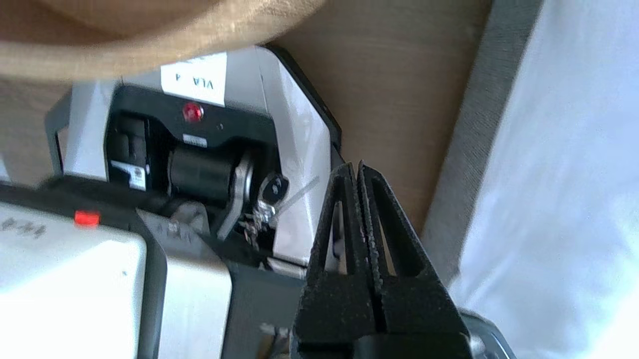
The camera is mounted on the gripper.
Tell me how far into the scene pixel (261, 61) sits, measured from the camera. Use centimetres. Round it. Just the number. 56
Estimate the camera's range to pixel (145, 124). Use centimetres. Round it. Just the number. 59
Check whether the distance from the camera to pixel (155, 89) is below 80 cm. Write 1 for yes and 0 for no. 1
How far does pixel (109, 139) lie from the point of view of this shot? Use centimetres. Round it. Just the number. 61
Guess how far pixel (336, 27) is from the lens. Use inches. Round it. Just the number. 27
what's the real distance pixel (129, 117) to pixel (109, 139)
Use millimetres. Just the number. 64
